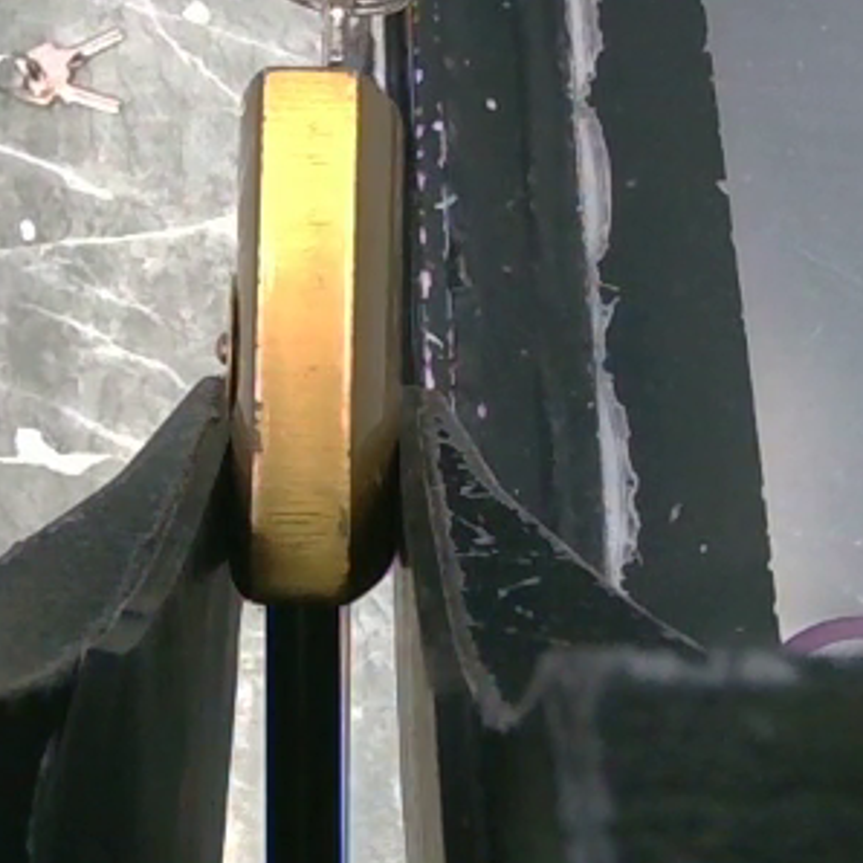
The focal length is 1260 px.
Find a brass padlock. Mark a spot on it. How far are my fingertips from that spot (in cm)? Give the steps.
Where the fingertips would meet: at (330, 413), depth ≈ 14.9 cm
Brass padlock: at (317, 288), depth ≈ 10.4 cm
Forward = object depth − fingertip depth = 10.4 − 14.9 = -4.5 cm
Right of the fingertips ≈ 0.1 cm
Down from the fingertips ≈ -1.6 cm
Distance = √(forward² + right² + down²) = √((-4.5)² + 0.1² + (-1.6)²) = 4.8 cm
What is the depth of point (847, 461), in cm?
44.2
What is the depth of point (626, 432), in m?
0.442
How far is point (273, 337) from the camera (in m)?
0.104
